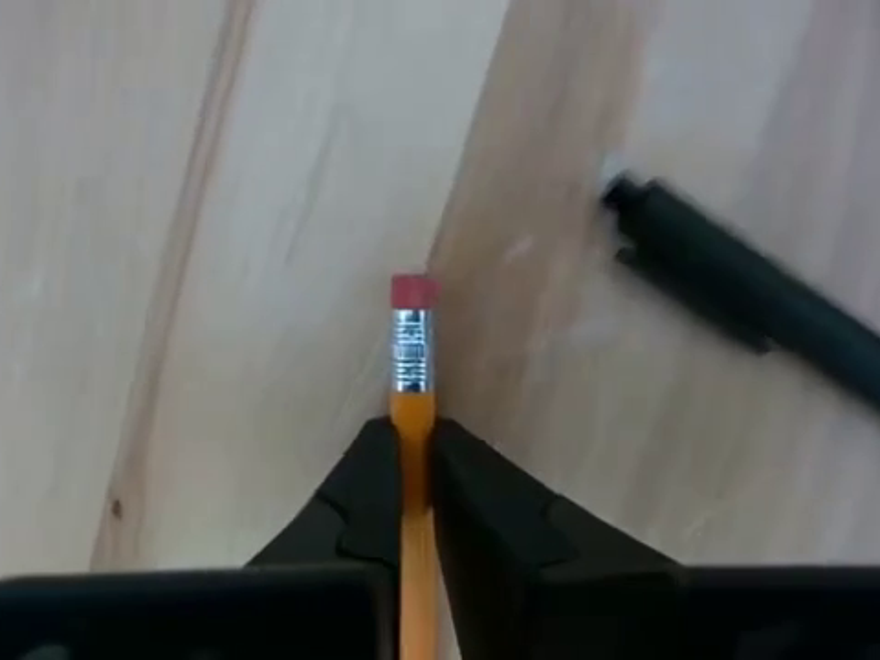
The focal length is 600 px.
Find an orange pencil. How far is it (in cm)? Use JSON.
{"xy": [413, 286], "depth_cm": 9.8}
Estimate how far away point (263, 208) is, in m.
0.100
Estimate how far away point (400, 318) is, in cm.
9.8
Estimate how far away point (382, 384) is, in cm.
10.2
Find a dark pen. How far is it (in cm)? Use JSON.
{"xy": [697, 263], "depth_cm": 8.9}
